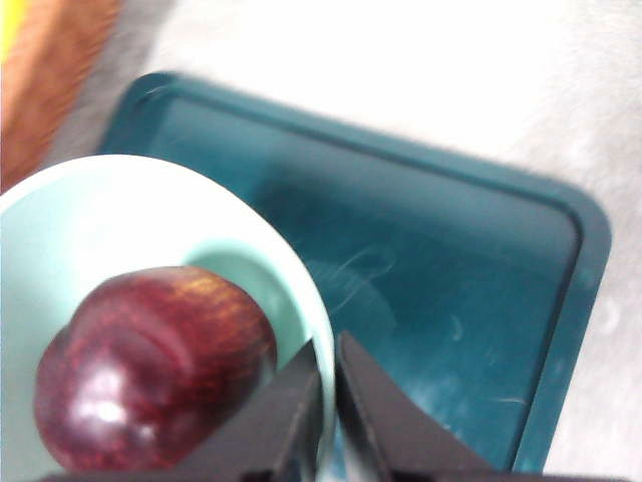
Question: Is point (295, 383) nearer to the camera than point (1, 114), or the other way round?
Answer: point (295, 383)

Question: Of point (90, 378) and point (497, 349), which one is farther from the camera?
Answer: point (497, 349)

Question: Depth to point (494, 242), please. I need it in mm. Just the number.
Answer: 216

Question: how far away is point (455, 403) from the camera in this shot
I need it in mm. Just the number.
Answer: 206

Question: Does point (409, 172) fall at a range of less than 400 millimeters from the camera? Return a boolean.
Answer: true

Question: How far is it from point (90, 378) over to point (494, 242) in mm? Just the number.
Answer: 175

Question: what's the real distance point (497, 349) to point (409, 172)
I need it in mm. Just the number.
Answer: 94

